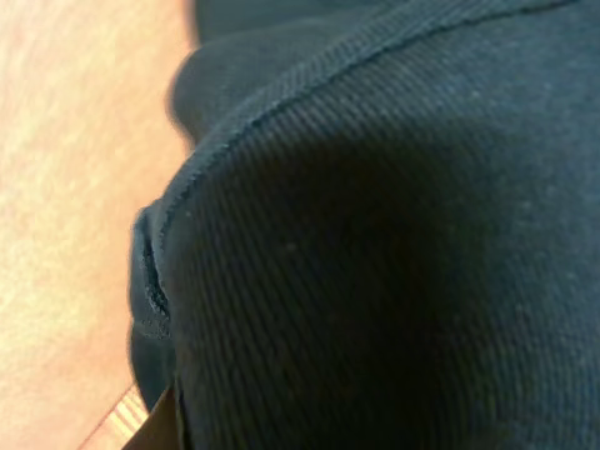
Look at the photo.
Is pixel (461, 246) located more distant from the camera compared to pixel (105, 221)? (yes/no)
no
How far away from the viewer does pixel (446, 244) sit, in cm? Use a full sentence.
Seen from the camera, pixel (446, 244) lies at a depth of 7.9 centimeters.
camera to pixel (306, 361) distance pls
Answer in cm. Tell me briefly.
Along the camera's viewing axis, pixel (306, 361) is 6.8 centimeters out.
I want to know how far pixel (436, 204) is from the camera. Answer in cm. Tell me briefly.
The camera's distance to pixel (436, 204) comes out to 8.0 centimeters.
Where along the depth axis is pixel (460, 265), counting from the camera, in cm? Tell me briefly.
Along the camera's viewing axis, pixel (460, 265) is 7.8 centimeters out.
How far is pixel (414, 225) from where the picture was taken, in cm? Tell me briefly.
The camera sees pixel (414, 225) at a depth of 7.9 centimeters.
